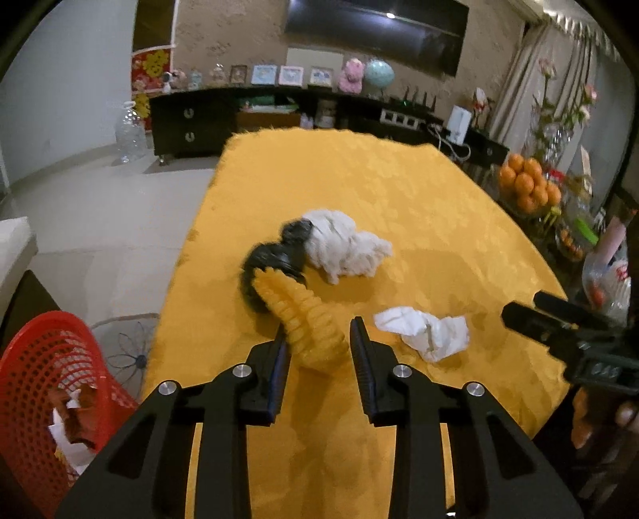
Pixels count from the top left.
camera to the crumpled white wad at pixel (342, 248) distance pls
Tell me briefly.
Answer:
The distance between the lens and the crumpled white wad at pixel (342, 248) is 20 cm.
camera to the yellow tablecloth at pixel (359, 181) distance pls
Tell me briefly.
Answer:
The distance between the lens and the yellow tablecloth at pixel (359, 181) is 37 cm.
camera to the black plastic bag at pixel (272, 259) distance pls
Tell me briefly.
Answer:
The distance between the lens and the black plastic bag at pixel (272, 259) is 18 cm.
camera to the plastic bottle at pixel (130, 131) distance pls
Tell me briefly.
Answer:
The distance between the lens and the plastic bottle at pixel (130, 131) is 111 cm.
camera to the dark sideboard at pixel (192, 123) distance pls
Tell me briefly.
Answer:
The distance between the lens and the dark sideboard at pixel (192, 123) is 104 cm.
camera to the white tissue at pixel (427, 331) distance pls
Tell me briefly.
Answer:
The distance between the lens and the white tissue at pixel (427, 331) is 16 cm.
What distance separates pixel (283, 181) from the camera? Tell me briefly.
Answer:
Pixel (283, 181) is at a depth of 33 cm.
